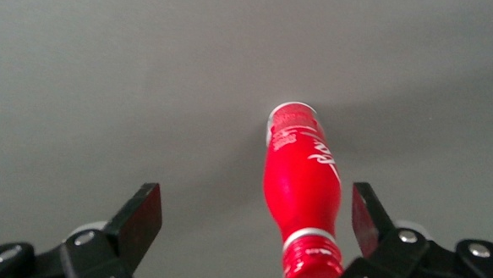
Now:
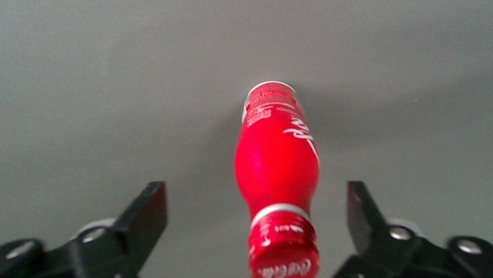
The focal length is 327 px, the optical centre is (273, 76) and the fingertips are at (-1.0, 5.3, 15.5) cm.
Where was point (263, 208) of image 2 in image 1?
[294, 232]
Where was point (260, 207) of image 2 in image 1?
[291, 230]
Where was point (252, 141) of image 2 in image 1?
[279, 165]
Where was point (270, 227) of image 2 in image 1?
[301, 250]
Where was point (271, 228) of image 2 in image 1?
[303, 251]
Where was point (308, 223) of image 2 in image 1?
[334, 245]
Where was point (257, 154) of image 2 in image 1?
[285, 179]
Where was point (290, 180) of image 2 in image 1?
[316, 205]
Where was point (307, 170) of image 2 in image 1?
[331, 194]
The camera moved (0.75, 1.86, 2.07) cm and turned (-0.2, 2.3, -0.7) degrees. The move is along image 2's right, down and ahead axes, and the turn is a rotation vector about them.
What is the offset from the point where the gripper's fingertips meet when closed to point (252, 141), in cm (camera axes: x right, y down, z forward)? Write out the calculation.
Same point in image 1: (279, 165)
Lens distortion: small
Corrected for the turn = (279, 165) rotated by (0.2, -2.3, 0.7) degrees = (265, 164)
Disparity in y = 164 − 141 = 23 px
Pixels from centre = 164 − 76 = 88 px
Depth = (focal length × move down − pixels from centre × move ahead) ÷ disparity = (327 × 1.86 − 88 × 2.07) ÷ 23 = (608.22 − 182.16) ÷ 23 = 426.06 ÷ 23 = 18.5 cm
Right of the camera = (x − centre x) × depth ÷ focal length = (252 − 273) × 18.5 ÷ 327 = -1.2 cm
Down from the camera = (y − centre y) × depth ÷ focal length = (141 − 76) × 18.5 ÷ 327 = 3.7 cm
From the fingertips = (right, down, depth) − fingertips = (-1.2, 3.7, 18.5) − (-1.0, 5.3, 15.5) = (-0.2, -1.6, 3.0) cm
Would the fingertips close on that exact spot? no
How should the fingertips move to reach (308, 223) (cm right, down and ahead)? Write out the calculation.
Same point in image 1: (334, 245)
Lens distortion: small, but the shift is too small to rely on once the turn is undone
Depth ≈ 14.5 cm
Right of the camera = (x − centre x) × depth ÷ focal length = (308 − 273) × 14.5 ÷ 327 = 1.6 cm
Down from the camera = (y − centre y) × depth ÷ focal length = (223 − 76) × 14.5 ÷ 327 = 6.5 cm
From the fingertips = (right, down, depth) − fingertips = (1.6, 6.5, 14.5) − (-1.0, 5.3, 15.5) = (2.6, 1.2, -1.0) cm
Would the fingertips close on that exact spot? maybe
